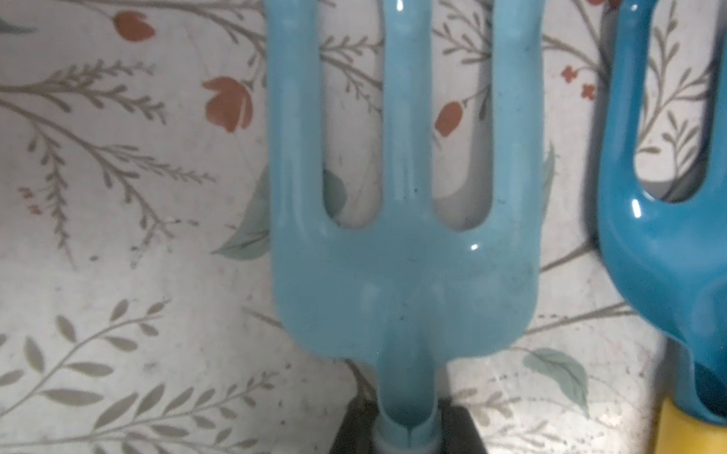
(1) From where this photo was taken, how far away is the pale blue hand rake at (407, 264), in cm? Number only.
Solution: 8.7
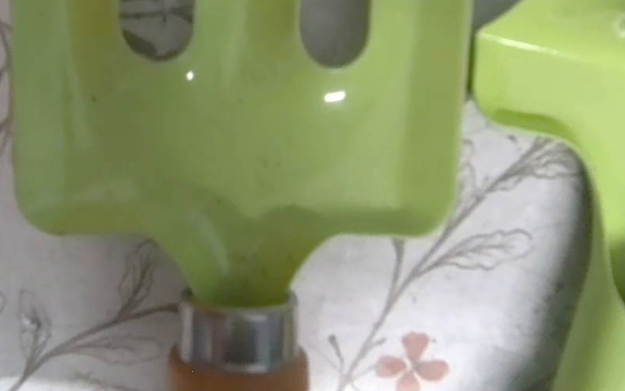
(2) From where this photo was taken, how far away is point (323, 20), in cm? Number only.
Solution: 9.3
